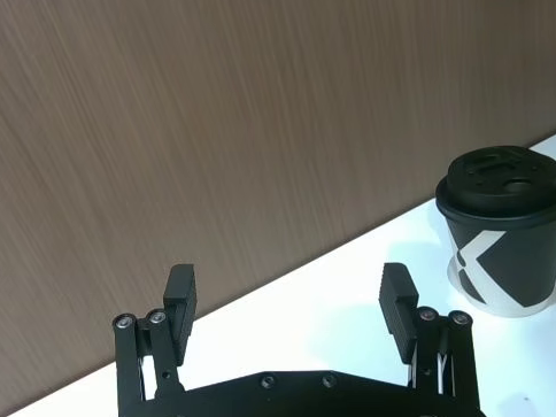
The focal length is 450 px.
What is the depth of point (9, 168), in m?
0.326
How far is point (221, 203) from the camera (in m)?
0.406
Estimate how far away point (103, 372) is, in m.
0.400
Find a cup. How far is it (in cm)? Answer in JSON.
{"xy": [507, 198], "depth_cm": 28.7}
